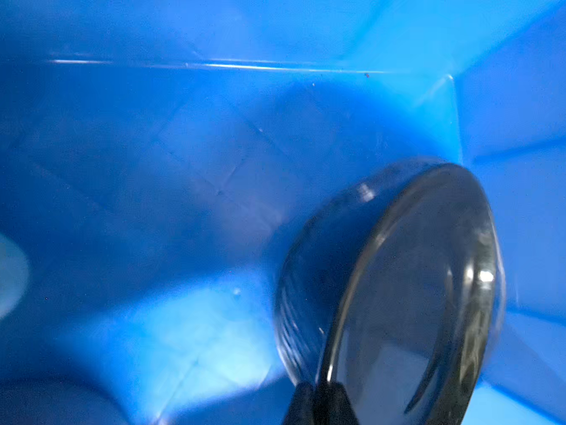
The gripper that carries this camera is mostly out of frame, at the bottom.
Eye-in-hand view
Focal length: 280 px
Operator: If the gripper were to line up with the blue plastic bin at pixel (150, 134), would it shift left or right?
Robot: Confirmed: left.
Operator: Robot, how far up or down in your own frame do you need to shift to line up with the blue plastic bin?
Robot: It's 6.9cm up.
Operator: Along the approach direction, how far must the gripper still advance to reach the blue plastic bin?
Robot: About 7.5cm.
